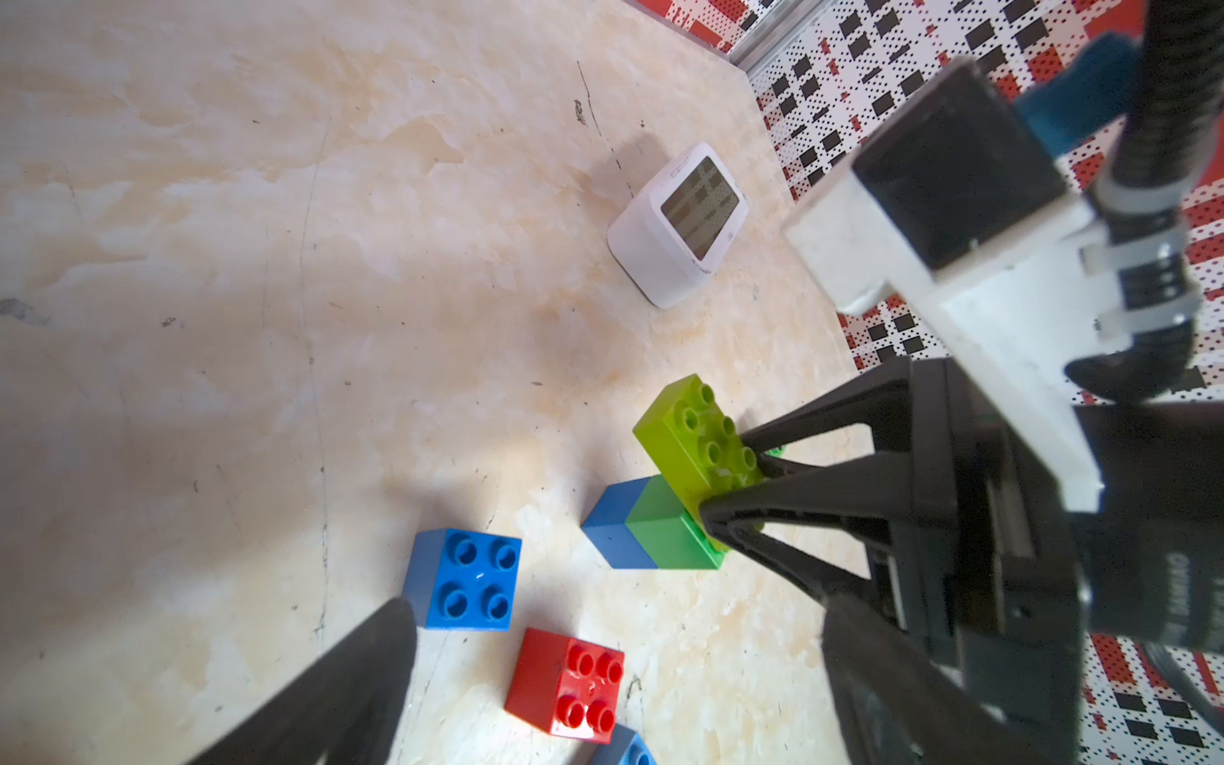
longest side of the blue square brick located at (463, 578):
1.7 inches
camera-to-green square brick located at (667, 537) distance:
7.7 inches
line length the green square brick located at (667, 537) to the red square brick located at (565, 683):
2.7 inches
